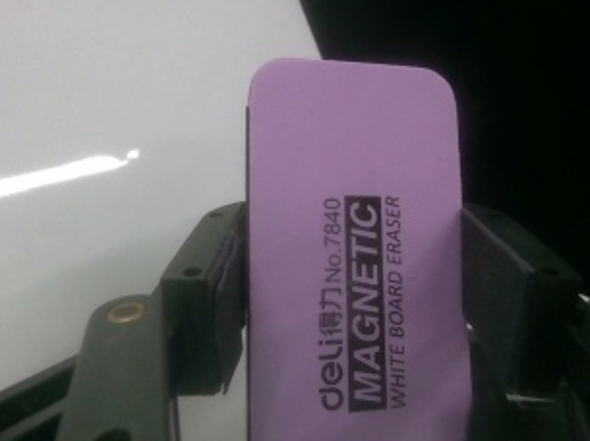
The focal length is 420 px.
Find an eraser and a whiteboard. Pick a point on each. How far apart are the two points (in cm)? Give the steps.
Eraser: pixel (353, 258), depth ≈ 9.0 cm
Whiteboard: pixel (47, 122), depth ≈ 15.6 cm
Offset in the image plane ≈ 11.6 cm
Depth offset = 15.6 - 9.0 = 6.6 cm
Straight-line distance = √(offset in the image plane² + depth offset²) = √(11.6² + 6.6²) = 13.3 cm
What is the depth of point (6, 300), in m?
0.134
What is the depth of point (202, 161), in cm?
20.0
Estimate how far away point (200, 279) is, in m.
0.070
